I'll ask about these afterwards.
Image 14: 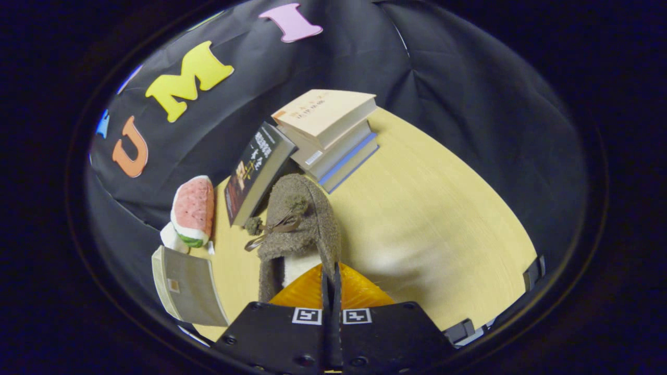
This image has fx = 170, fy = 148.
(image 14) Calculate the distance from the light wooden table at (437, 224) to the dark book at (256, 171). ~37.2 cm
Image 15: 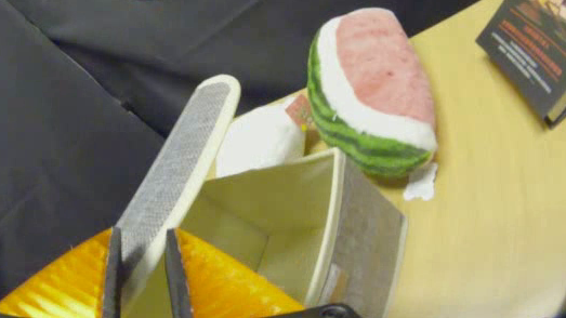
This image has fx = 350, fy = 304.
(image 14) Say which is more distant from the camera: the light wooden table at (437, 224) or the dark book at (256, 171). the dark book
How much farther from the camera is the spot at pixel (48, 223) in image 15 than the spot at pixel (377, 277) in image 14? 53.0 cm
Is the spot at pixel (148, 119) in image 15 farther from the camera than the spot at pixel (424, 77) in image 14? yes
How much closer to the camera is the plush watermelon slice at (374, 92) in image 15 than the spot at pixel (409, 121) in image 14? 42.1 cm
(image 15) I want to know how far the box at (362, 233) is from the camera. ~26.9 cm
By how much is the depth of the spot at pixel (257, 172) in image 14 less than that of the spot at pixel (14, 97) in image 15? 34.6 cm
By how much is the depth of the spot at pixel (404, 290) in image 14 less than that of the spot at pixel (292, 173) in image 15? 12.6 cm
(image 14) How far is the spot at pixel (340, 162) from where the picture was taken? ~34.1 cm
